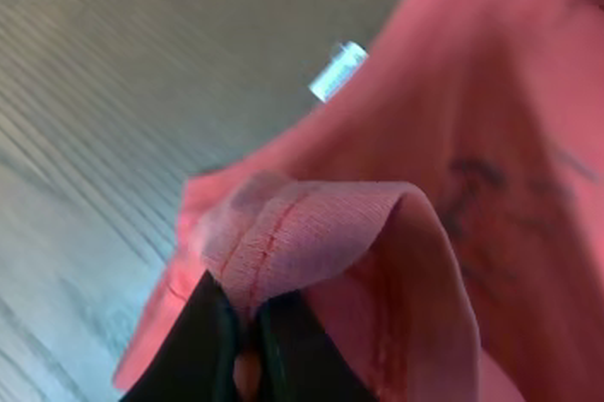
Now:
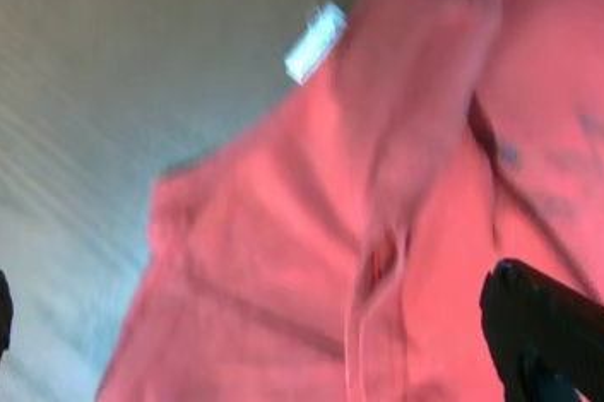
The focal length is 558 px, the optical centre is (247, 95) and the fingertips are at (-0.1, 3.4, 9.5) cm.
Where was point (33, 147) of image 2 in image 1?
[79, 142]
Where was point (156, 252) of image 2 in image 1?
[181, 243]
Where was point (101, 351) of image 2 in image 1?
[119, 335]
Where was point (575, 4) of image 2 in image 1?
[554, 55]
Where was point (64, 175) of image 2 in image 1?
[105, 169]
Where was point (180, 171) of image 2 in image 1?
[211, 171]
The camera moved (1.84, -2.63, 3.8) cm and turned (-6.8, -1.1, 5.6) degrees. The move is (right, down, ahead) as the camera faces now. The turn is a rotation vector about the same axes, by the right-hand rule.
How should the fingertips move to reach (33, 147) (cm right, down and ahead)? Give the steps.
In image 1: (79, 142)
Lens distortion: small
With the camera's turn undone = (79, 142) rotated by (6.8, 1.1, -5.6) degrees = (93, 91)
Parallax in x = 93 - 33 = 60 px
Pixels from centre = 93 - 247 = -154 px
Depth = (focal length * move right - pixels from centre * move ahead) / parallax = (558 * 1.84 - (-154) * 3.8) / 60 = (1026.72 - (-585.2)) / 60 = 1611.92 / 60 = 26.9 cm
Right of the camera = (x - centre x) * depth / focal length = (33 - 247) * 26.9 / 558 = -10.3 cm
Down from the camera = (y - centre y) * depth / focal length = (147 - 95) * 26.9 / 558 = 2.5 cm
Offset = (right, down, depth) - fingertips = (-10.3, 2.5, 26.9) - (-0.1, 3.4, 9.5) = (-10.2, -0.9, 17.4) cm
Would closing now pinch that exact spot? no
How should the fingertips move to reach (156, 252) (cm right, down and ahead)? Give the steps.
In image 1: (181, 243)
Lens distortion: small
With the camera's turn undone = (181, 243) rotated by (6.8, 1.1, -5.6) degrees = (204, 179)
Parallax in y = 179 - 252 = -73 px
Pixels from centre = 179 - 95 = 84 px
Depth = (focal length * move down - pixels from centre * move ahead) / parallax = (558 * (-2.63) - 84 * 3.8) / (-73) = (-1467.54 - 319.2) / (-73) = -1786.74 / (-73) = 24.5 cm
Right of the camera = (x - centre x) * depth / focal length = (156 - 247) * 24.5 / 558 = -4.0 cm
Down from the camera = (y - centre y) * depth / focal length = (252 - 95) * 24.5 / 558 = 6.9 cm
Offset = (right, down, depth) - fingertips = (-4.0, 6.9, 24.5) - (-0.1, 3.4, 9.5) = (-3.9, 3.5, 15.0) cm
Would closing now pinch that exact spot? no
